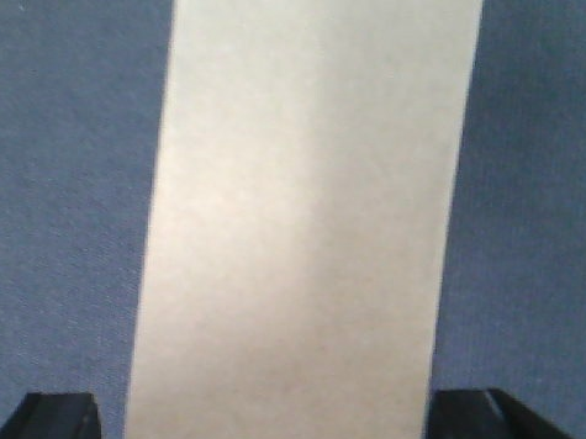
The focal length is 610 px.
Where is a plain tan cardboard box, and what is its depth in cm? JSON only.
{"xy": [313, 104], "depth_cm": 11.8}
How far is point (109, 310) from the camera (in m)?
0.278
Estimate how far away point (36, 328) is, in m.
0.284
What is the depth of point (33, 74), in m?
0.279
